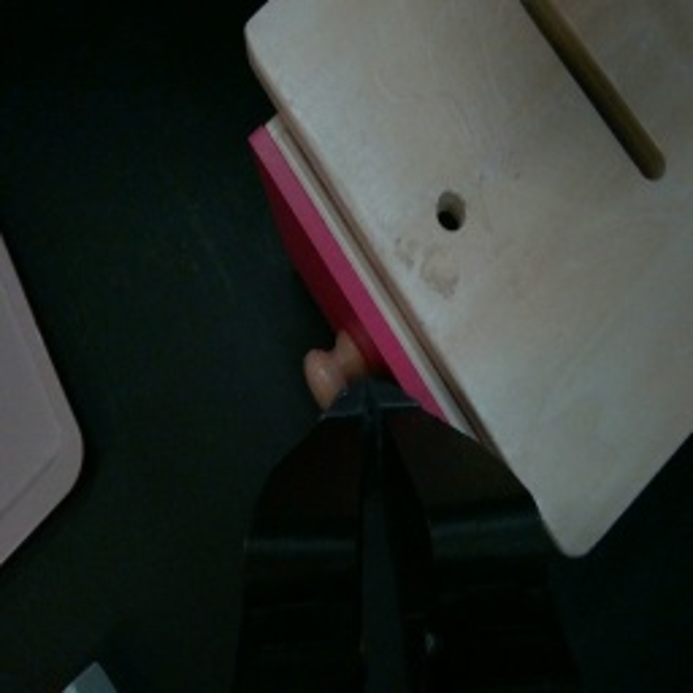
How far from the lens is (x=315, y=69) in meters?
0.13

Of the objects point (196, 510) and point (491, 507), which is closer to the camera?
point (491, 507)

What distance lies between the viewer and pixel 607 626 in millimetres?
210

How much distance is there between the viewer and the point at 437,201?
12.3cm

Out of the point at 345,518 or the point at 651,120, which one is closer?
the point at 345,518

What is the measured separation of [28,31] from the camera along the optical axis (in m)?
0.26

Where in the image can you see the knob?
(331, 372)

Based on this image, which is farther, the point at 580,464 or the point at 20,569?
the point at 20,569

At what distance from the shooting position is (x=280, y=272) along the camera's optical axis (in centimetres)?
23.5

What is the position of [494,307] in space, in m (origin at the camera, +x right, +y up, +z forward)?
(0.041, 0.008, 0.119)

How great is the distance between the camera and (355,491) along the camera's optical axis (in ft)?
0.27

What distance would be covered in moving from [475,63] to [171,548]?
0.21 m

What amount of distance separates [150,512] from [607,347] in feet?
0.70

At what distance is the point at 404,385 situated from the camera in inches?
4.89

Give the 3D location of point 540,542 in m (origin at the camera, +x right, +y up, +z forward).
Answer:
(0.032, -0.025, 0.072)

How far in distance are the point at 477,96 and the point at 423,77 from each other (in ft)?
0.06

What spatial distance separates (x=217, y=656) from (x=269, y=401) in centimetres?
9.8

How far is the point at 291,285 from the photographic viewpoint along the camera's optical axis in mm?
234
